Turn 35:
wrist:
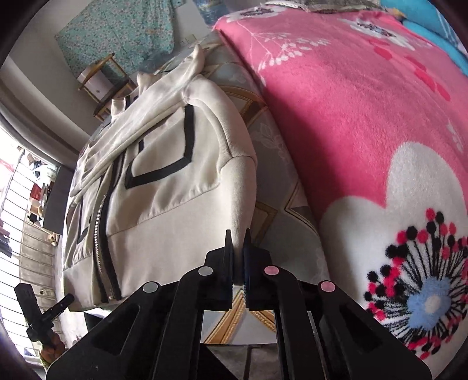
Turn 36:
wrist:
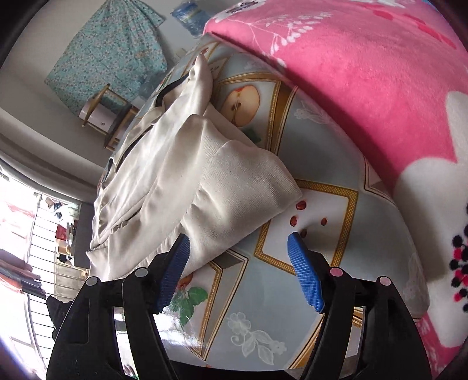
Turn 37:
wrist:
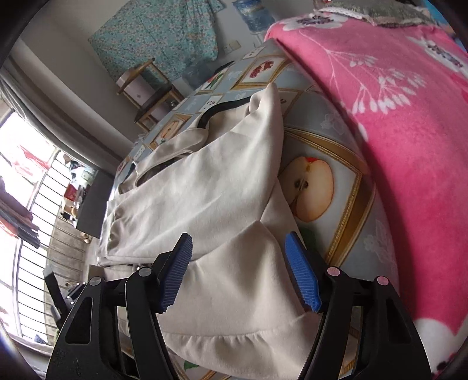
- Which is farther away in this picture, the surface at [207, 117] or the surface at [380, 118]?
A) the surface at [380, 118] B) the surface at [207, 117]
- B
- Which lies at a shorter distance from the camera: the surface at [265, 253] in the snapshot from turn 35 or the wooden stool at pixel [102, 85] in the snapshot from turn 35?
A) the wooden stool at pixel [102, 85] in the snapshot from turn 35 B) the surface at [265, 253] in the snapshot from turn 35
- B
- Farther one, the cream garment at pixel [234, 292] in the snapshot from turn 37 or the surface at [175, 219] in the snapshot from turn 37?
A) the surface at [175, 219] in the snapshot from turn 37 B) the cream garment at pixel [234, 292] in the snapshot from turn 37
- A
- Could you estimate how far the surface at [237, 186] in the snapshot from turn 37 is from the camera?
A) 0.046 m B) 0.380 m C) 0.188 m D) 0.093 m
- C
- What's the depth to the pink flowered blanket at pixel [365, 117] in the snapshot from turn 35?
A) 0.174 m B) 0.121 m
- B
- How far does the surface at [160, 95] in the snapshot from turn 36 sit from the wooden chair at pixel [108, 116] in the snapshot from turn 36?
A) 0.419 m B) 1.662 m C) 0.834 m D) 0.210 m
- B
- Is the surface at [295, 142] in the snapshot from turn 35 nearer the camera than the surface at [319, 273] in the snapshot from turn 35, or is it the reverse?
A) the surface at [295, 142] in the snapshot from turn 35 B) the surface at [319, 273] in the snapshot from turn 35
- B
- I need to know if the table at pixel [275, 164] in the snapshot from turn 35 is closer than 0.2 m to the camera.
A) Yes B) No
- A
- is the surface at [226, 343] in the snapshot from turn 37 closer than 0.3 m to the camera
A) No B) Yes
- B
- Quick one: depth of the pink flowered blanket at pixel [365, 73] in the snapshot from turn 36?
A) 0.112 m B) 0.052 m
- A
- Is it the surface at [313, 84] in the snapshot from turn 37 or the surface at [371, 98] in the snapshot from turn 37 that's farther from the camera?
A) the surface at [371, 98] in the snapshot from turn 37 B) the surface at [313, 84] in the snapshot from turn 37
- B
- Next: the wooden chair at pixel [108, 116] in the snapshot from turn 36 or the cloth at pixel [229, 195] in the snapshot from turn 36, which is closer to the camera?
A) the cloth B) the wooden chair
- A
